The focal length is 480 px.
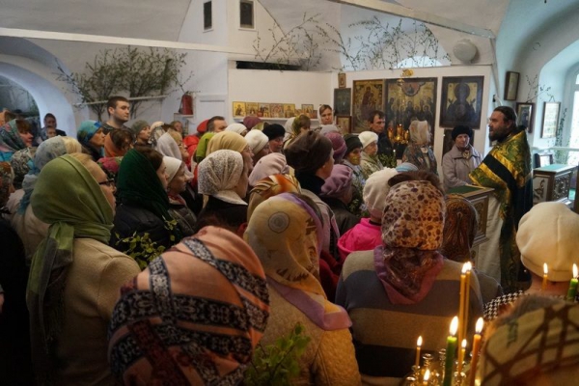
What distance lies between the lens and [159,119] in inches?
480

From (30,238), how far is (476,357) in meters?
2.79

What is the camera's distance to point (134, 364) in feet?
3.74

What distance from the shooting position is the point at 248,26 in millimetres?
10320

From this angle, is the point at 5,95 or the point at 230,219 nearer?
the point at 230,219

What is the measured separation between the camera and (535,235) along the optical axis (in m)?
1.90

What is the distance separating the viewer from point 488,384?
0.77 meters

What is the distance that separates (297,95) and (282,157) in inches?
246

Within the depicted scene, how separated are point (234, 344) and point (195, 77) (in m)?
10.7

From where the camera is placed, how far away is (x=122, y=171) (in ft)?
9.52

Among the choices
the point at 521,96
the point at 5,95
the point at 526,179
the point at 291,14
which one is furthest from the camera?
the point at 5,95

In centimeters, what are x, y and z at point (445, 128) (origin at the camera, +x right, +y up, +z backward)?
(265, 109, -820)

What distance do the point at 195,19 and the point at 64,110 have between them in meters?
3.61

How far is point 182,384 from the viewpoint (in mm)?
1126

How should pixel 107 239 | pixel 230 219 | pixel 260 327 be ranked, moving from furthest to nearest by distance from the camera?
pixel 230 219, pixel 107 239, pixel 260 327

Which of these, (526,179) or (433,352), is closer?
(433,352)

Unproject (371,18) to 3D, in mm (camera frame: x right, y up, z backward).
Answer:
(1675, 3577, -9914)

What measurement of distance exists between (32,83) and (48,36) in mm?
3705

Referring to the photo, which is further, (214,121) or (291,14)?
(291,14)

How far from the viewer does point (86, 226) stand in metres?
2.05

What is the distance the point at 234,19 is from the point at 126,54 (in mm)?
2735

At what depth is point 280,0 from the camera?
1025cm

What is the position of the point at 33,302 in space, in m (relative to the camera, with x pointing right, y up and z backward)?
(-1.04, -0.44, -1.95)
